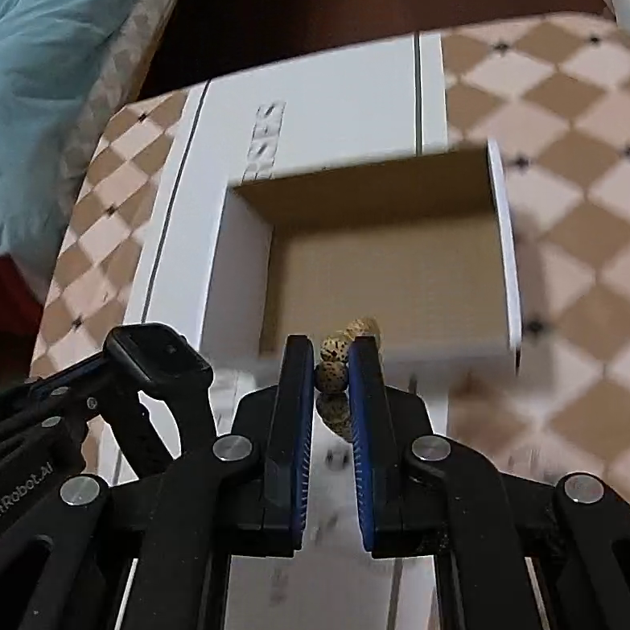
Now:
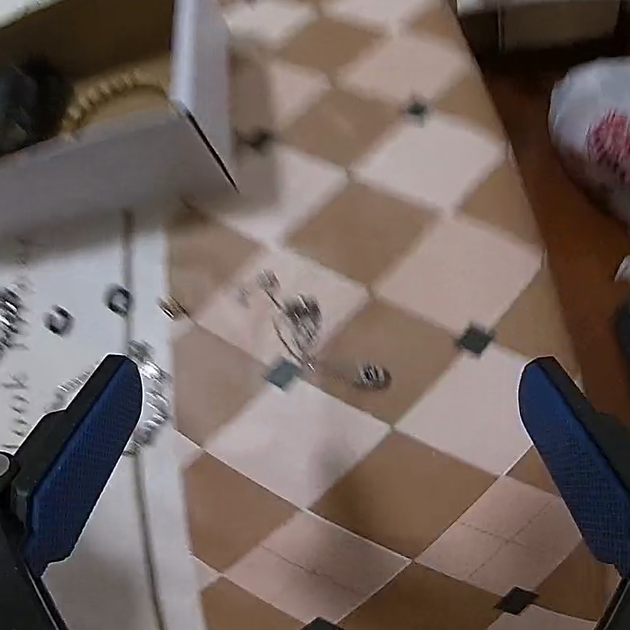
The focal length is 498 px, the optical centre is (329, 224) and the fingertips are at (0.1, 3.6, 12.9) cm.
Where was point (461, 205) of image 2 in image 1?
out of view
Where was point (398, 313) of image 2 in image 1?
[623, 484]
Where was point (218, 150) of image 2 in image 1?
[519, 356]
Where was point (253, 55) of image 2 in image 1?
[527, 233]
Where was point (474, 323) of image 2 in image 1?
out of view
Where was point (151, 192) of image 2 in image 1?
[443, 368]
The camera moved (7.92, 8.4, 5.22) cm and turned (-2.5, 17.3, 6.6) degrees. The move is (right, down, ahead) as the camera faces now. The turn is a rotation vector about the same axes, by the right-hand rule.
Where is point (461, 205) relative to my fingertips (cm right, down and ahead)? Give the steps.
Match in image 1: out of view, so can't triangulate
Depth ≈ 22.7 cm
Right of the camera ≈ 6.2 cm
Down from the camera ≈ -0.9 cm
Offset = (right, down, depth) - fingertips = (6.2, -0.9, 22.7) - (0.1, 3.6, 12.9) = (6.1, -4.5, 9.8) cm
Between the fingers? no
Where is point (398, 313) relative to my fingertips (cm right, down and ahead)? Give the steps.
Match in image 1: (623, 484)
Lens distortion: too large to triangulate
Depth ≈ 21.2 cm
Right of the camera = (x - centre x) · depth / focal length = (398 - 329) · 21.2 / 498 = 2.9 cm
Down from the camera = (y - centre y) · depth / focal length = (313 - 224) · 21.2 / 498 = 3.8 cm
Offset = (right, down, depth) - fingertips = (2.9, 3.8, 21.2) - (0.1, 3.6, 12.9) = (2.8, 0.2, 8.3) cm
Between the fingers? no
